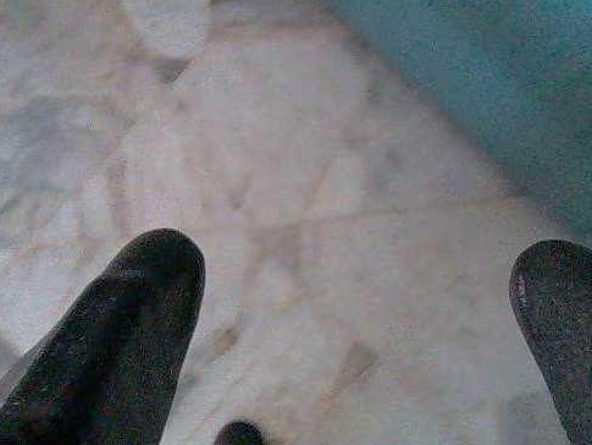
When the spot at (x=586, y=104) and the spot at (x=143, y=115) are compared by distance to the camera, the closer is the spot at (x=586, y=104).
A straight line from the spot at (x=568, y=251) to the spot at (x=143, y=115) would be 76.4 centimeters long.
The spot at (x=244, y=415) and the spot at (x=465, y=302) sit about 35.6 centimeters from each other.
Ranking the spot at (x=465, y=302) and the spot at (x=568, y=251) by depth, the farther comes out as the spot at (x=465, y=302).
